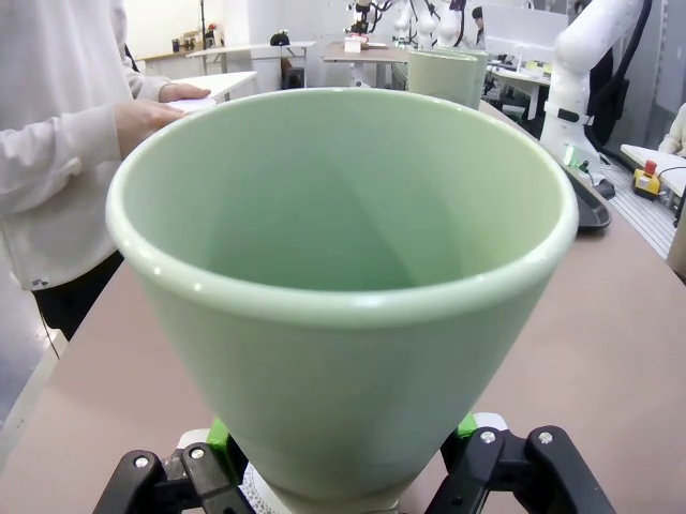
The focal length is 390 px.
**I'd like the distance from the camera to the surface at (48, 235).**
420 millimetres.

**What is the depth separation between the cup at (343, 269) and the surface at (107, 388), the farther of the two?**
97 millimetres.

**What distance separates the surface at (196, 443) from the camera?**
97 millimetres.

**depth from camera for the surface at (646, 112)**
2656 millimetres.

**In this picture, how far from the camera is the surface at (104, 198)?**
469 millimetres.

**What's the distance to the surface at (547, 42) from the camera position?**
1902 millimetres.

